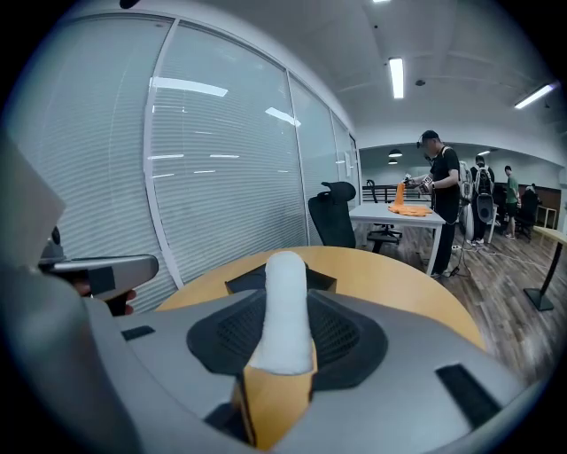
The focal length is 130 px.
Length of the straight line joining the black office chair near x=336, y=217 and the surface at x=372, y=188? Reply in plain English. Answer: The distance of the black office chair near x=336, y=217 from the surface at x=372, y=188 is about 1.91 metres.
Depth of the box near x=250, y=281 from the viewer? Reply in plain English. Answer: The depth of the box near x=250, y=281 is 0.37 metres.
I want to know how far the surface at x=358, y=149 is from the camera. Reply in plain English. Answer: The estimated depth of the surface at x=358, y=149 from the camera is 3.29 metres.
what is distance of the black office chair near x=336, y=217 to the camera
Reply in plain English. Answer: From the lens, the black office chair near x=336, y=217 is about 0.91 metres away.
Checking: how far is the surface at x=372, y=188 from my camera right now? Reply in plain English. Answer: The distance between the lens and the surface at x=372, y=188 is 2.20 metres.
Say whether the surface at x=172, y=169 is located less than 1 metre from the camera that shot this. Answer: yes
